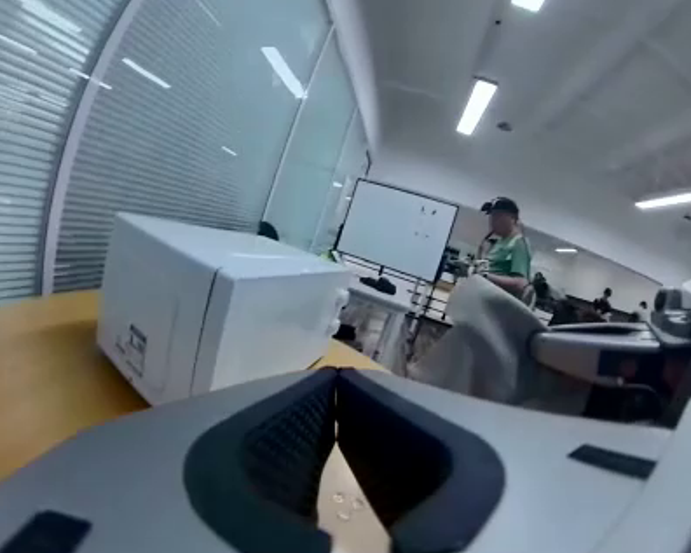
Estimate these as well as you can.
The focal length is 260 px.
Between the microwave near (208,306) and point (473,91), which is at greater depth?
Answer:
Point (473,91).
What distance is point (255,334) from the camera at?
Answer:
13.0 in.
Point (145,321) is how far from the camera?
Answer:
12.0 in.
how far point (145,321) from the microwave near (208,306)
Answer:
5.1 in.
Guess how far point (459,88) is from the lens.
Answer:
109.8 in.
